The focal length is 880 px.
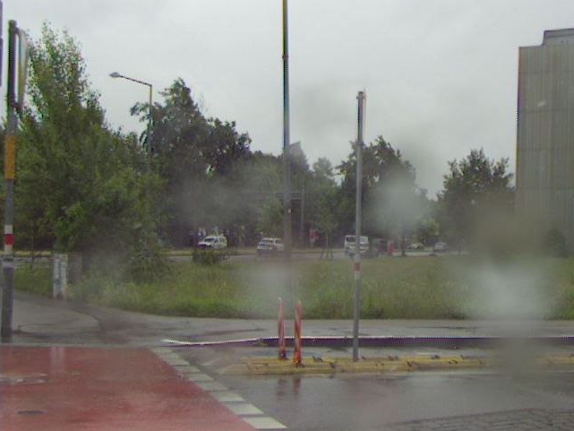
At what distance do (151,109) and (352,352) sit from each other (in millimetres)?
42434

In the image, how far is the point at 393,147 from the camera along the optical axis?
7902 centimetres

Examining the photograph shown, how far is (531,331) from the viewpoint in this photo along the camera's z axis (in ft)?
47.1

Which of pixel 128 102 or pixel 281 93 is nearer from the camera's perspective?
pixel 281 93

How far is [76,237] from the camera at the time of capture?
21453mm

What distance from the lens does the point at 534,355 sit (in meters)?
11.2

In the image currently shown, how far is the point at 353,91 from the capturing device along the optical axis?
10.8 m

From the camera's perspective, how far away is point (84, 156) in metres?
21.0

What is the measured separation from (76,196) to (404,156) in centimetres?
6000

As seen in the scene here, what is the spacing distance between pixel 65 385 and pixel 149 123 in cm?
3247

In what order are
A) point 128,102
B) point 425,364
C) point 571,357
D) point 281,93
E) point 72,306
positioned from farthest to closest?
1. point 128,102
2. point 72,306
3. point 281,93
4. point 571,357
5. point 425,364

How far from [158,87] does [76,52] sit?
3017 cm

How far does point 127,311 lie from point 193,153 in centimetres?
3343

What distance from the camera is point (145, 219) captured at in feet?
72.4

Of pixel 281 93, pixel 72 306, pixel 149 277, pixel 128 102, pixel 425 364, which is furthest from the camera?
pixel 128 102

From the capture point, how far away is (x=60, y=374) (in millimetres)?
21025

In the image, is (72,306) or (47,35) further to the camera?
(47,35)

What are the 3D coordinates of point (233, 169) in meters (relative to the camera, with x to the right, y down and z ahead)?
(-3.28, -2.64, 53.26)

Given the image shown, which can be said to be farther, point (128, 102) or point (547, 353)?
point (128, 102)

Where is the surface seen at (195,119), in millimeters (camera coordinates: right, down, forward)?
(-5308, -5295, 50935)

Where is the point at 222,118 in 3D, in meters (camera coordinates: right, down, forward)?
(-3.94, -5.69, 53.92)

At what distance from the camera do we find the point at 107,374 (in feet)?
69.0

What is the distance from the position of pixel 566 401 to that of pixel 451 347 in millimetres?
4769
